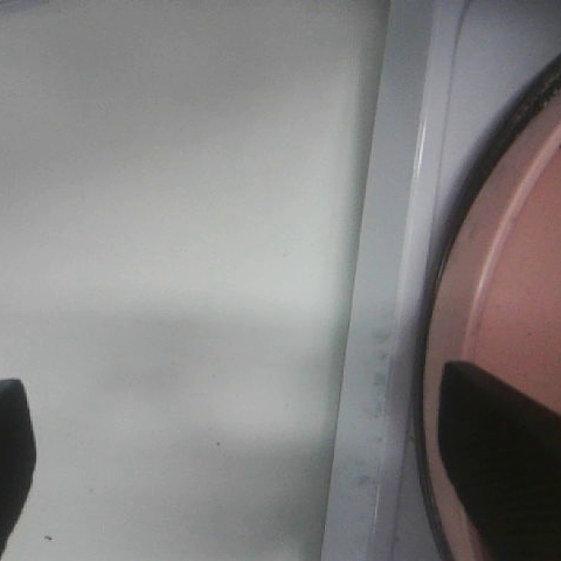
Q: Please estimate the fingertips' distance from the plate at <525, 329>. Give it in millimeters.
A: 96 millimetres
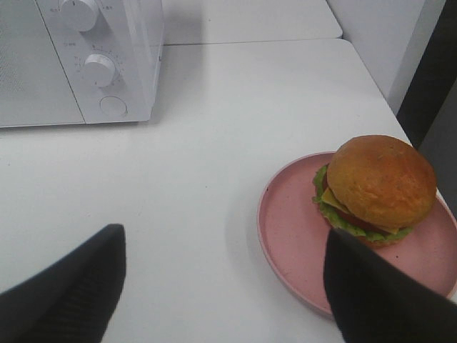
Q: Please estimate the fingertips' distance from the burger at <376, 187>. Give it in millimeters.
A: 256 millimetres
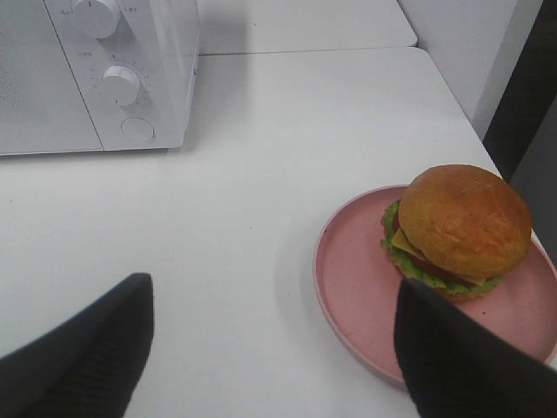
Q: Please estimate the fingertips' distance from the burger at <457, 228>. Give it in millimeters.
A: 256 millimetres
